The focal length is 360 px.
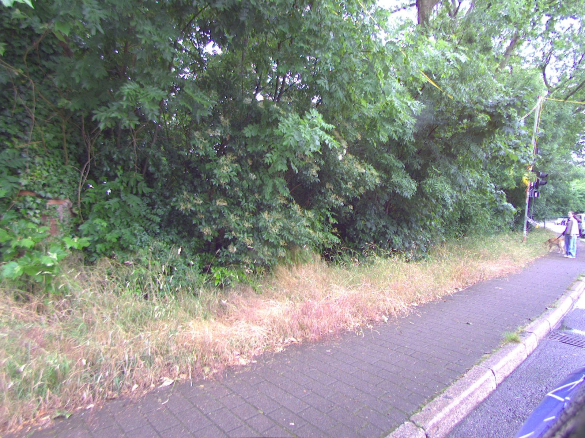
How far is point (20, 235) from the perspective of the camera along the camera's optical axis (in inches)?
128

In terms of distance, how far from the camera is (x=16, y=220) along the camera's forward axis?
348 cm

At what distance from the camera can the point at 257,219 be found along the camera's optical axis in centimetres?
491

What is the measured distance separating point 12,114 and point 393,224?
295 inches

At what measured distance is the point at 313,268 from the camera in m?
6.73

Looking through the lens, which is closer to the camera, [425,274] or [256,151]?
[256,151]

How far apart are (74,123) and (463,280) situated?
7.19 meters

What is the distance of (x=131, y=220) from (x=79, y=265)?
30.1 inches

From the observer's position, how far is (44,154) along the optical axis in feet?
12.2

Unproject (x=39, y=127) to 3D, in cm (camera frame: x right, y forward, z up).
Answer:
(-275, 376, 96)

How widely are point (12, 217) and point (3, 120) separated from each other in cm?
97

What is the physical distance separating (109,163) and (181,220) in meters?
1.14

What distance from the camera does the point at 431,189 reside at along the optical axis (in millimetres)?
7071

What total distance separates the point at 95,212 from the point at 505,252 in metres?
10.1

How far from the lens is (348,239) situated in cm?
838

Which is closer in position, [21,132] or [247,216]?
[21,132]

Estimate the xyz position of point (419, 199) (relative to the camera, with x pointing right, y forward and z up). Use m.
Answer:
(2.99, 8.81, 0.46)

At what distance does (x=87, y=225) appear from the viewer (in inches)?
154

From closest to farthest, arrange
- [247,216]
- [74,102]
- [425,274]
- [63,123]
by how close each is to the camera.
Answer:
[74,102]
[63,123]
[247,216]
[425,274]

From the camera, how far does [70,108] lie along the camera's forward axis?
151 inches

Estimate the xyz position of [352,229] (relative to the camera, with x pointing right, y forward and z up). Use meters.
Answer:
(1.36, 8.39, -0.24)

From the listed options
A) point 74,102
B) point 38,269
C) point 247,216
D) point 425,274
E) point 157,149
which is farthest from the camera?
point 425,274

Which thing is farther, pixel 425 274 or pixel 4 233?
pixel 425 274
